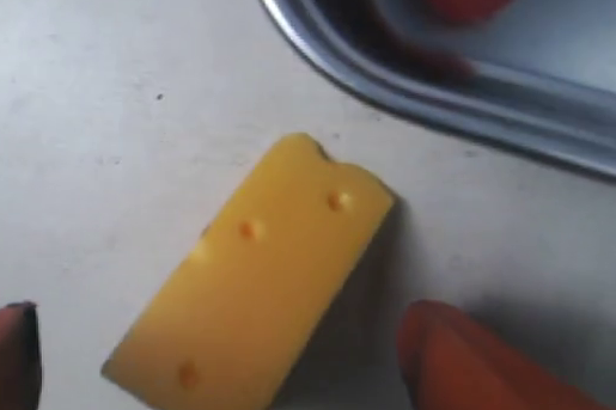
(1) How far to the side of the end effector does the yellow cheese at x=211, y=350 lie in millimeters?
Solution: Left by 4 millimetres
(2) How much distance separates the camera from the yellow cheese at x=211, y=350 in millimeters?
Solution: ~118 millimetres
